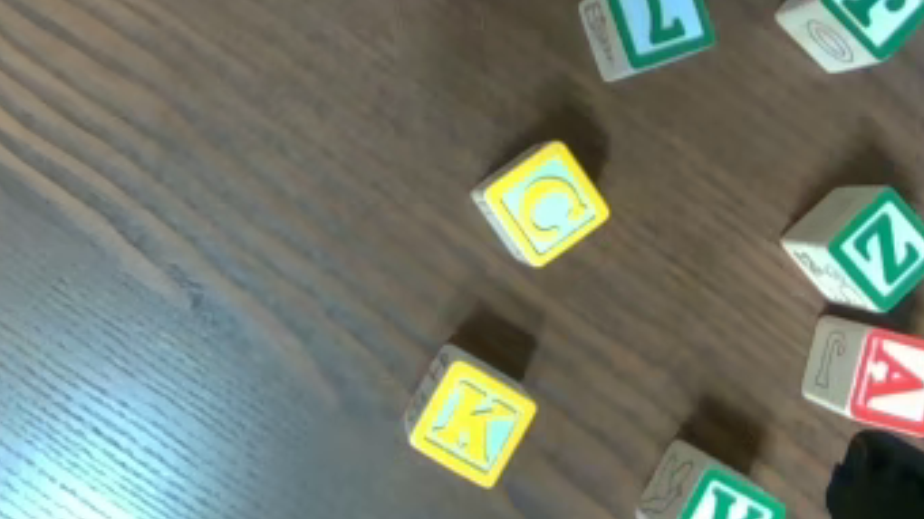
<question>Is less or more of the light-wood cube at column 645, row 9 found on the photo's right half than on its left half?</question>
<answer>more</answer>
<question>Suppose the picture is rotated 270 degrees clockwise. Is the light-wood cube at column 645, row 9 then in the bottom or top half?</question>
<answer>top</answer>
